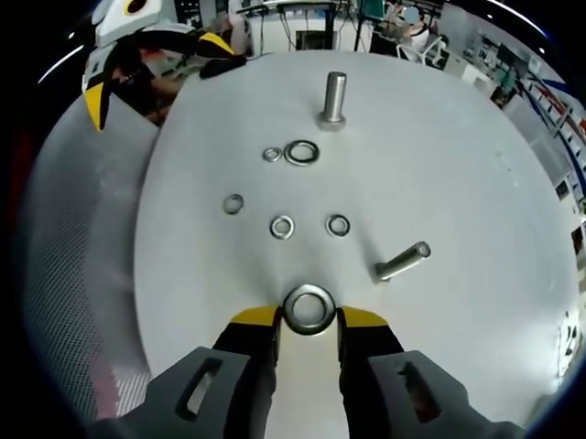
Can I get the width of the washer at pixel (306, 144)? Answer in m.
0.034
